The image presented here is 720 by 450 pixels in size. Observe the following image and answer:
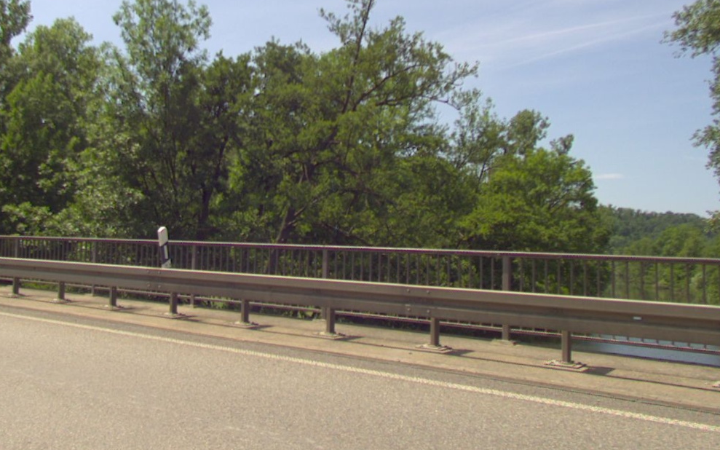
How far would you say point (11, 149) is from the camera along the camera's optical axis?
64.8m

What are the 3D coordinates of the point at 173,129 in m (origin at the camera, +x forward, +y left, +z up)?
(27.60, 7.29, 3.61)

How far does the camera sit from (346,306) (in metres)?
8.08

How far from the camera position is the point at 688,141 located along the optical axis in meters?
81.6

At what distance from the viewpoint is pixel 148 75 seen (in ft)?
90.5

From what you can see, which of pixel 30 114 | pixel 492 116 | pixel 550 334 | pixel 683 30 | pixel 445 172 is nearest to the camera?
pixel 550 334

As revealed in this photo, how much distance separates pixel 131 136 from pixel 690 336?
24484mm

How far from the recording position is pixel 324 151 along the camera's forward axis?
29759 mm

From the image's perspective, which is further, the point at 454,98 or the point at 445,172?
the point at 445,172

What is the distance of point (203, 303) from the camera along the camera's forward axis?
35.9 feet

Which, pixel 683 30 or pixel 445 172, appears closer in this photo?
pixel 445 172

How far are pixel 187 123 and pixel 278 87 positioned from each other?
12.7ft

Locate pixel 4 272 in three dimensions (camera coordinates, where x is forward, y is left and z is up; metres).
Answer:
(11.64, 6.05, -0.81)

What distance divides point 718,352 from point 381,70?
75.3 ft

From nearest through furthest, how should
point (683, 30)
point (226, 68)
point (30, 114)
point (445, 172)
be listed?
point (226, 68), point (445, 172), point (683, 30), point (30, 114)

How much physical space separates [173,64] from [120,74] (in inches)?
93.6

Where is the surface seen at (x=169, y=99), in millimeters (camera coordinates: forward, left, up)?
(28024, 7549, 4868)

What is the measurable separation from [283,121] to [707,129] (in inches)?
2391

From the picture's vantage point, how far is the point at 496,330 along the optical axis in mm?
8477

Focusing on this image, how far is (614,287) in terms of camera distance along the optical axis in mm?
7882

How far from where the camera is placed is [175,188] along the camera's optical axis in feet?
95.3

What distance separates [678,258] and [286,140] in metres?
25.4

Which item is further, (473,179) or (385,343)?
(473,179)
